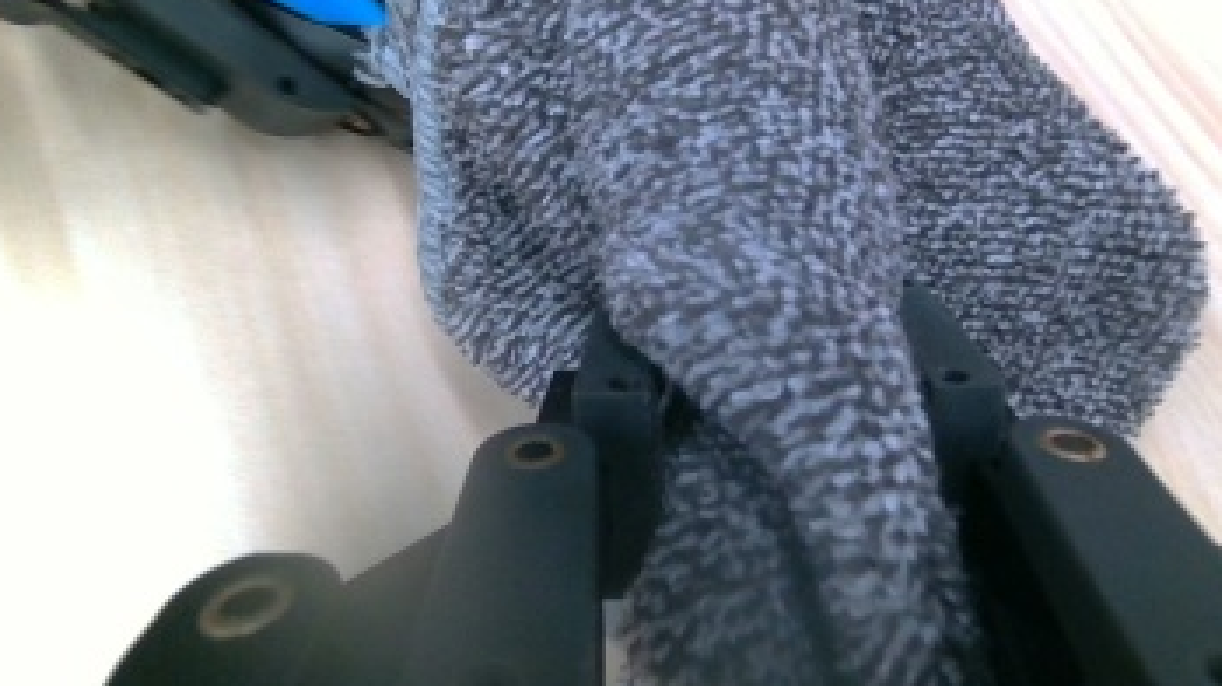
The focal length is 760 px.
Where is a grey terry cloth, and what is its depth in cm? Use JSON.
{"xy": [747, 124], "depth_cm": 8.9}
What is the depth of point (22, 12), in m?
0.112
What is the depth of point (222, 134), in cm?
15.1
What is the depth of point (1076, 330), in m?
0.123
